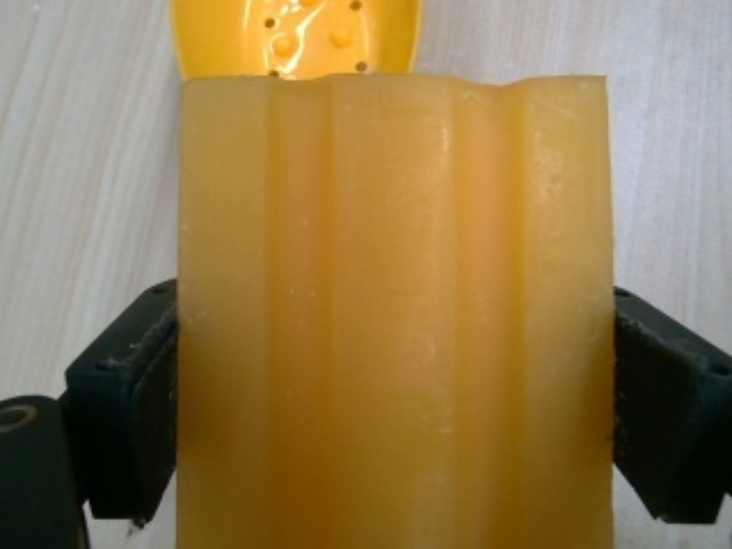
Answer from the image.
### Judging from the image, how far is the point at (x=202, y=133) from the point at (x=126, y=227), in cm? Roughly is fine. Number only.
14

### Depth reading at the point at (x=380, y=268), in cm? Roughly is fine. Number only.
7

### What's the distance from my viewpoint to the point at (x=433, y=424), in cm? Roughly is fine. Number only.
7

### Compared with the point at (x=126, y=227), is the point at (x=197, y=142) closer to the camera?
yes

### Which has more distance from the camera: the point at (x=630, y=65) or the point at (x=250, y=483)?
point at (x=630, y=65)

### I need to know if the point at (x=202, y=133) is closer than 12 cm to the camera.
yes

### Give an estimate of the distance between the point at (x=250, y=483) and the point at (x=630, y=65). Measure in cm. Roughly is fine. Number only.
20

